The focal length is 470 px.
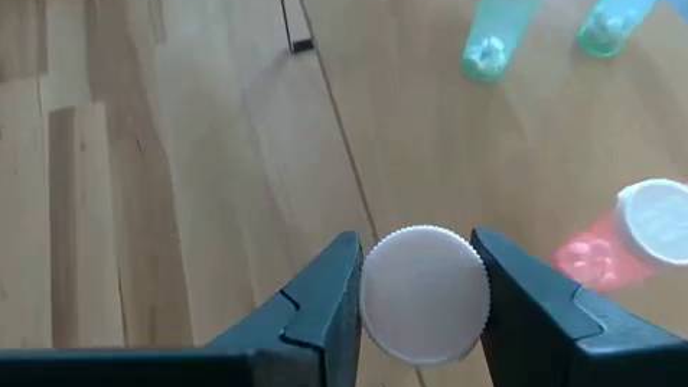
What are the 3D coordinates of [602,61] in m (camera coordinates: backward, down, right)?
(-0.227, -0.068, 0.133)

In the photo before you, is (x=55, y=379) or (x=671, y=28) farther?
(x=671, y=28)

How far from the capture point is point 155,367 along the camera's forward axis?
36mm

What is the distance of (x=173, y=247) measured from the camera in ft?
1.129

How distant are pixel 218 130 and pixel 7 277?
174 mm

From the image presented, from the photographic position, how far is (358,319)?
9.2 centimetres

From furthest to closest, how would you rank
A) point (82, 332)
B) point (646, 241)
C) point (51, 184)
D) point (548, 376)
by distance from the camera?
point (51, 184)
point (82, 332)
point (646, 241)
point (548, 376)

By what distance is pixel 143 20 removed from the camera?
0.425m

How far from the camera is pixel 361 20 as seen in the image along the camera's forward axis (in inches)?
9.31

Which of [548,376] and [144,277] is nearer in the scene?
[548,376]

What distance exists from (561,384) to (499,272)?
0.078 ft

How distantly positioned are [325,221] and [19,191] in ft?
0.747

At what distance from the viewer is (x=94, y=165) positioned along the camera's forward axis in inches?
14.54

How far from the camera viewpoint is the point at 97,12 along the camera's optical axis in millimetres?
429

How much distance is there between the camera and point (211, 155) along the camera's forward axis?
1.222ft

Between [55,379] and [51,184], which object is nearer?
[55,379]

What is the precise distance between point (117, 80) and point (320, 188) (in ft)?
0.651

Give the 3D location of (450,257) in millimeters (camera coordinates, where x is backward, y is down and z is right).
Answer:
(-91, 12, 21)

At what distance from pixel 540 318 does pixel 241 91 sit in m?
0.362

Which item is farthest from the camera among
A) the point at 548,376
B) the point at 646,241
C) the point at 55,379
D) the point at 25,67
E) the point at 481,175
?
the point at 25,67

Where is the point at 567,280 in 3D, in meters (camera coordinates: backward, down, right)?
(-0.076, 0.015, 0.037)

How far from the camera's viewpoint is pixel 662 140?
0.211 meters

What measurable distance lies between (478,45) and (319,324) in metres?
0.172
